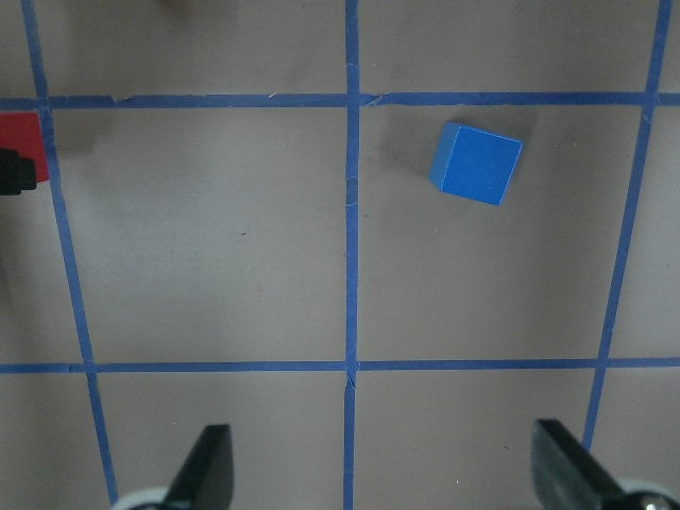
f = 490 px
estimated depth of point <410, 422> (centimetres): 48.5
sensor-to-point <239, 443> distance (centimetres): 49.1
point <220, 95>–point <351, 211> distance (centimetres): 14.0
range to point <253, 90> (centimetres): 38.8
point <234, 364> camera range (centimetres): 46.4
